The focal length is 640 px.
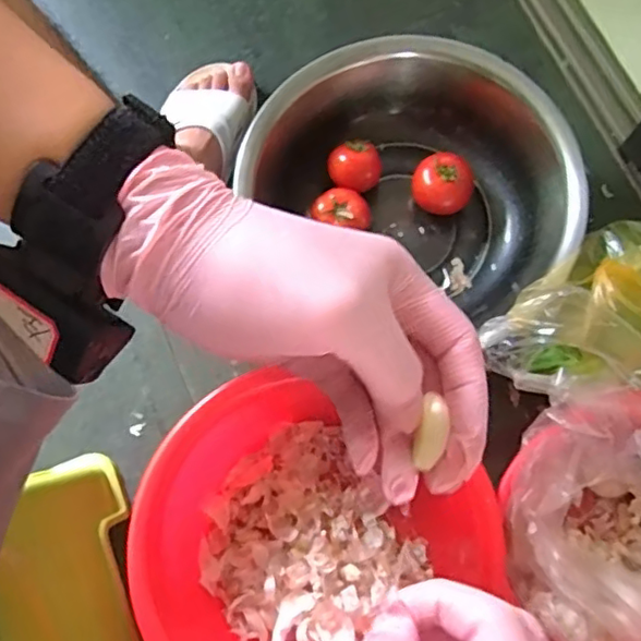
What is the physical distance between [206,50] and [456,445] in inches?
30.66

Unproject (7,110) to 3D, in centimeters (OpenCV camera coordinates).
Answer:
(-10.6, -7.1, 21.8)

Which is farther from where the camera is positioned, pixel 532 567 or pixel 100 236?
pixel 532 567

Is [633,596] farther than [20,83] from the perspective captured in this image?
Yes

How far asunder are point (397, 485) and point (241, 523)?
50.7 cm

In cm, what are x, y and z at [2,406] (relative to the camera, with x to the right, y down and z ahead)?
(-19.6, 5.3, 39.6)

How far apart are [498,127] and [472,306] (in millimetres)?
211

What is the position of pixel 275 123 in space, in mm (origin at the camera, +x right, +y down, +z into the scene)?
(-53, -233, 760)

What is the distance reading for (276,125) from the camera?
0.765m

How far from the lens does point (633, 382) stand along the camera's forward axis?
0.577 metres

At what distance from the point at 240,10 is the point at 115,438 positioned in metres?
0.605

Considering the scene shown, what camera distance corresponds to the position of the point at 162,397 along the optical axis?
763mm

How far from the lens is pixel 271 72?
87.6cm

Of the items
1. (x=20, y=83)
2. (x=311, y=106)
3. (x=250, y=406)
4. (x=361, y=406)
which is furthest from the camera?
(x=311, y=106)

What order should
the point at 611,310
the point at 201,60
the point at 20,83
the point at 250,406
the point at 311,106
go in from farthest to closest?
the point at 201,60
the point at 311,106
the point at 250,406
the point at 611,310
the point at 20,83

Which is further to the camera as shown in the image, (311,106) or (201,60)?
(201,60)

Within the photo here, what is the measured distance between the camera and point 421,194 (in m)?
0.765

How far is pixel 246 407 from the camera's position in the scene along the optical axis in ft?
2.146

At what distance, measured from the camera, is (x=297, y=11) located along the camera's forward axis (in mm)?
888

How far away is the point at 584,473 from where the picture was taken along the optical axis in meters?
0.598

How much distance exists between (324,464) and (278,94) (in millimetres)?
425

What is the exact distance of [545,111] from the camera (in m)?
0.717

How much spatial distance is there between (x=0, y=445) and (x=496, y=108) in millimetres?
610
